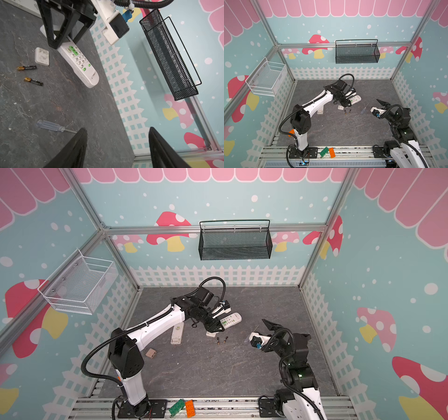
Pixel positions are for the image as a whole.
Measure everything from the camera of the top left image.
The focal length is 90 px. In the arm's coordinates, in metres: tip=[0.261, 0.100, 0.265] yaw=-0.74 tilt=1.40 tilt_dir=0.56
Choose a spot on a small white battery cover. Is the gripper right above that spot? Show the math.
Small white battery cover: pixel (42, 56)
Going straight down, the gripper lands at: (7, 158)
Offset right in the image ≈ -0.073 m (as if seen from straight overhead; perspective puts the point's pixel right of the landing spot)
Offset up in the image ≈ 0.243 m
Image right, in the arm's axes = (cos(yaw), sin(yaw)) = (cos(-0.74), sin(-0.74)) = (0.738, -0.674)
Image up, in the arm's axes = (-sin(yaw), cos(yaw)) = (0.674, 0.738)
Move = offset right × image right + offset up × image up = -0.073 × (0.738, -0.674) + 0.243 × (0.674, 0.738) = (0.110, 0.229) m
Target = tip + move = (0.261, 0.100) + (0.110, 0.229) = (0.371, 0.329) m
Distance to move = √(0.110² + 0.229²) = 0.254 m
Lined up (within 0.02 m)? 0.254 ≥ 0.02, so no
